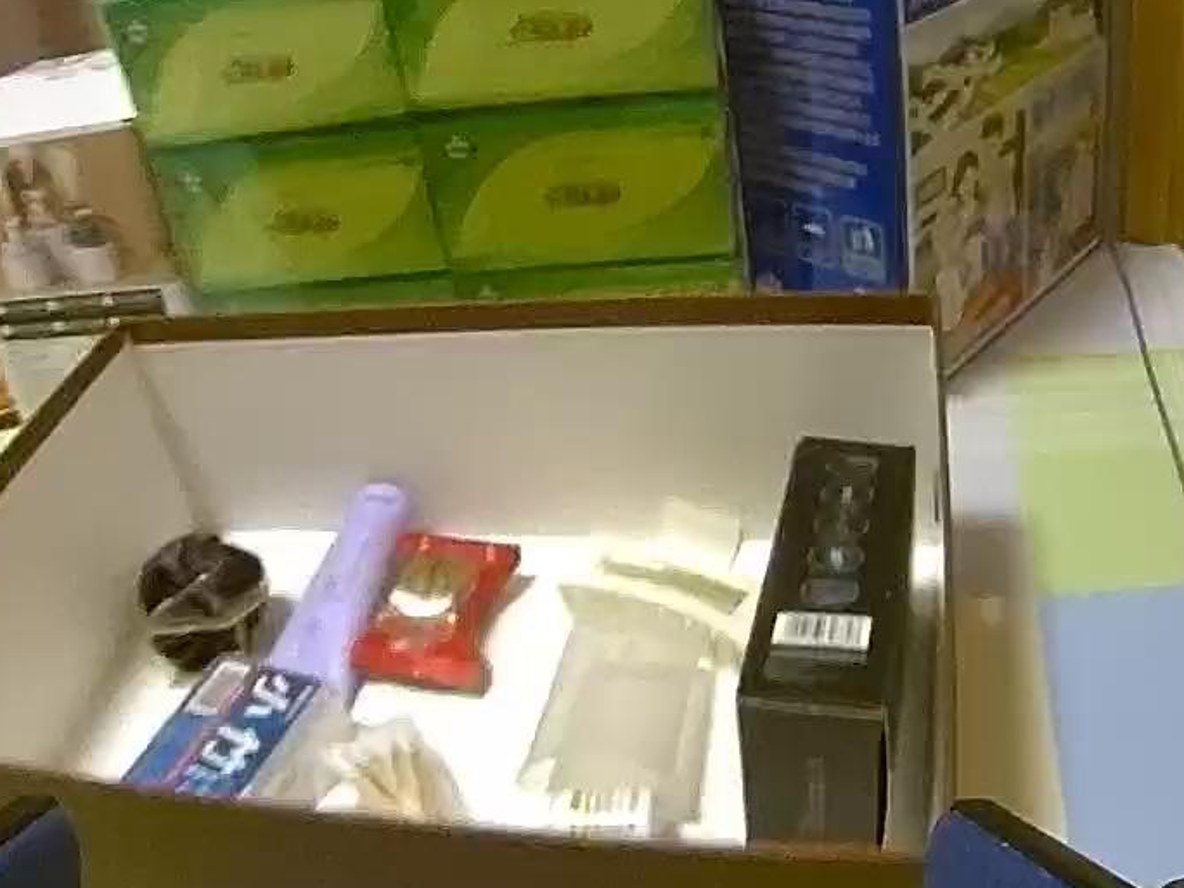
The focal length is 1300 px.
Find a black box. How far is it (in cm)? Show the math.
Location: (819, 679)
Edge pixels: (752, 634), (906, 654)
Apparent size = √((906 - 752)² + (654 - 634)²) = 155 px
True size ≈ 4.6 cm
Depth = focal length · true size / apparent size = 1300 · 4.6 / 155 = 38.6 cm
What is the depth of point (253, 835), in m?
0.31
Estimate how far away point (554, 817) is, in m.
0.43
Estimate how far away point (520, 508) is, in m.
0.54
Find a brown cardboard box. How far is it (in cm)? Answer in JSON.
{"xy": [551, 421], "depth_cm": 51.0}
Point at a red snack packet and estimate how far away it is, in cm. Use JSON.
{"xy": [444, 594], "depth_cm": 50.0}
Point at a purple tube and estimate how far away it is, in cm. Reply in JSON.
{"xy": [348, 585], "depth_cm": 51.8}
